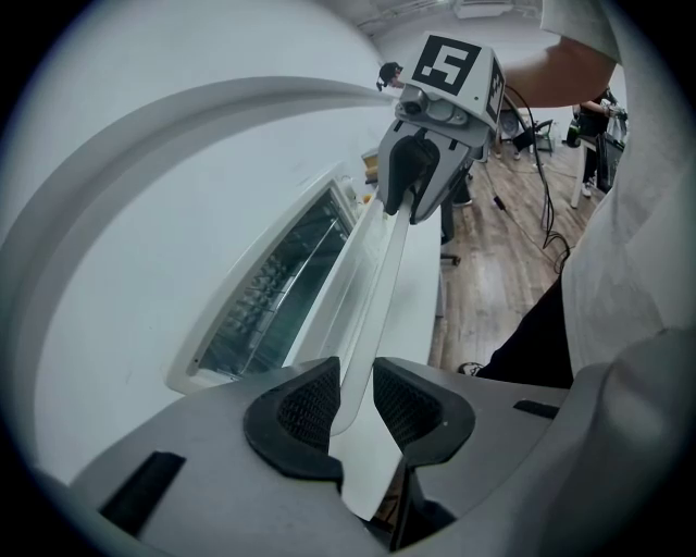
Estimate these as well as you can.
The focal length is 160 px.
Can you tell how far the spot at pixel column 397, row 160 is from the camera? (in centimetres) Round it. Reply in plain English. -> Approximately 17 centimeters.
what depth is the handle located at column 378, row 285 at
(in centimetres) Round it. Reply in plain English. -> 13 centimeters or so.
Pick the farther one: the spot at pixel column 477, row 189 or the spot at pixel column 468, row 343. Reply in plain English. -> The spot at pixel column 477, row 189 is further away.
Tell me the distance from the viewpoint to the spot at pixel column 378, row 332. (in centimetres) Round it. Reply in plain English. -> Roughly 11 centimeters.
